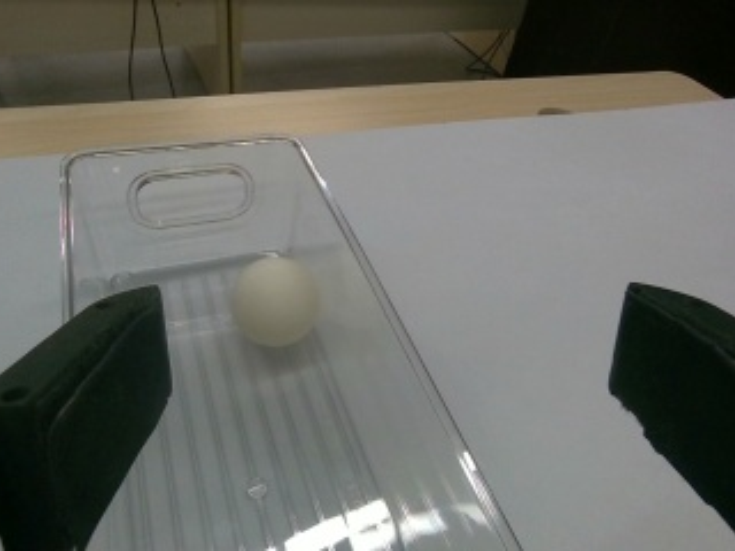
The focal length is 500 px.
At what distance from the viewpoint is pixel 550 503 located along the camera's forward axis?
21.0cm

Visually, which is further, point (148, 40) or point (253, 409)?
point (148, 40)

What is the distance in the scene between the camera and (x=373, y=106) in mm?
446

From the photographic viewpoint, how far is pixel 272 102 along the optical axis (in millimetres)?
424

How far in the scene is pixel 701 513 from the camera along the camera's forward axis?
0.220 meters

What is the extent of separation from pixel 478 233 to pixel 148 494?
23.2cm

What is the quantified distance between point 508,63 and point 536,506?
59.88 inches

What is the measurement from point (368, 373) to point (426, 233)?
11.0cm

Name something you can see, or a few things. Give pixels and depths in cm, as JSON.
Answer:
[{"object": "white ball", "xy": [276, 301], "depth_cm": 21.8}]

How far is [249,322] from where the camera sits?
221mm

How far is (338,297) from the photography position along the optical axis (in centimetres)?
26.3

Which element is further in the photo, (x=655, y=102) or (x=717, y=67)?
(x=717, y=67)

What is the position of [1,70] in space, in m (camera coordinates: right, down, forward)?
(-1.001, -0.562, 1.298)

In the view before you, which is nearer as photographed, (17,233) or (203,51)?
(17,233)

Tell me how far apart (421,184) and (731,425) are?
11.23 inches

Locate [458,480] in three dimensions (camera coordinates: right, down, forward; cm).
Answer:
(3.7, 8.6, 20.9)

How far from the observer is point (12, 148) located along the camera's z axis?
33.5 centimetres

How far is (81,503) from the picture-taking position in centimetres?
6.3
